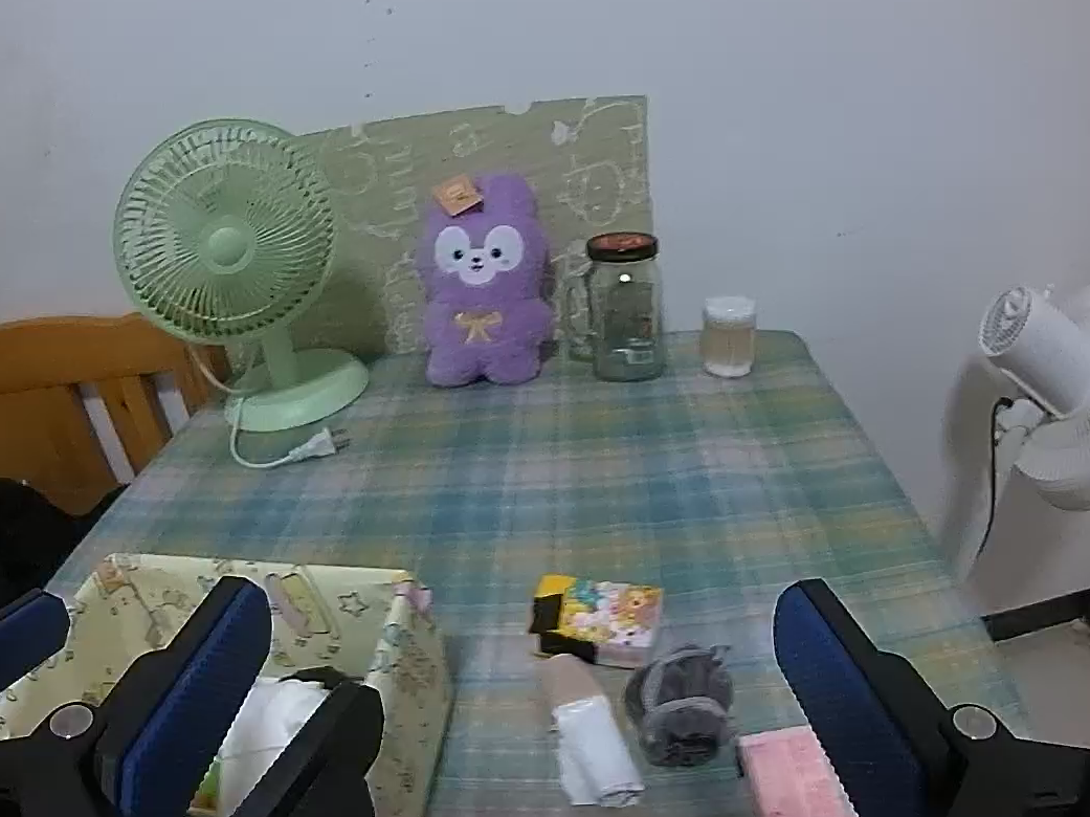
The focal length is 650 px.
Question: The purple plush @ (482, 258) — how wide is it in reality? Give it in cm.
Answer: 12.9 centimeters

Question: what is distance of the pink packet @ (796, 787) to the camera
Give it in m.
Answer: 0.255 meters

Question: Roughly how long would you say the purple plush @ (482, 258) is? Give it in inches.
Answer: 8.9 inches

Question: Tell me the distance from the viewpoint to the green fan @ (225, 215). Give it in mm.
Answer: 526 millimeters

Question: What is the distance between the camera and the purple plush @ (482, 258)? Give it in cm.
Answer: 66.2 centimeters

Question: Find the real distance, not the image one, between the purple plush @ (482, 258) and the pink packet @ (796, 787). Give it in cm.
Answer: 55.9 centimeters

